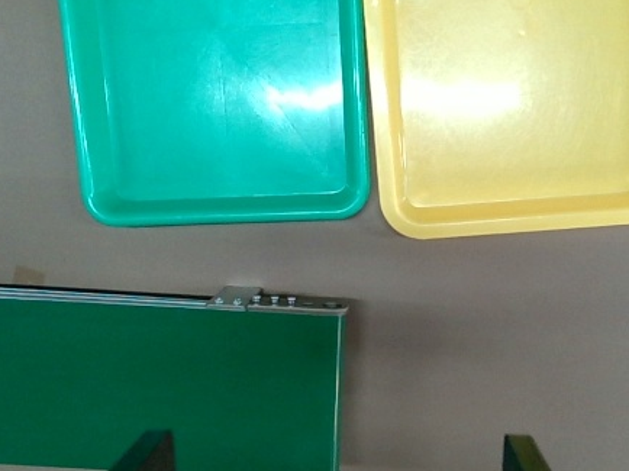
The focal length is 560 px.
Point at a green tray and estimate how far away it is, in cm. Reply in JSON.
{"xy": [213, 25], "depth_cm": 48.5}
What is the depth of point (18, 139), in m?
0.51
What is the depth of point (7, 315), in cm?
45.8
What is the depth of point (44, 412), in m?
0.47
